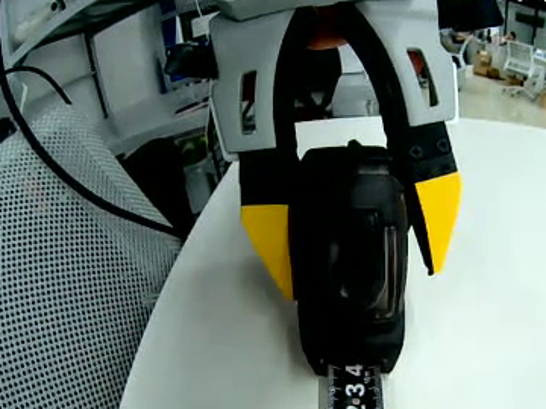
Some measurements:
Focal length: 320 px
The distance from the camera to the case @ [351, 256] is 4.2 in.
As the crow flies, the case @ [351, 256] to the point at [419, 14] is 4.0 in.
The scene depth at the point at [419, 14] is 4.1 in.
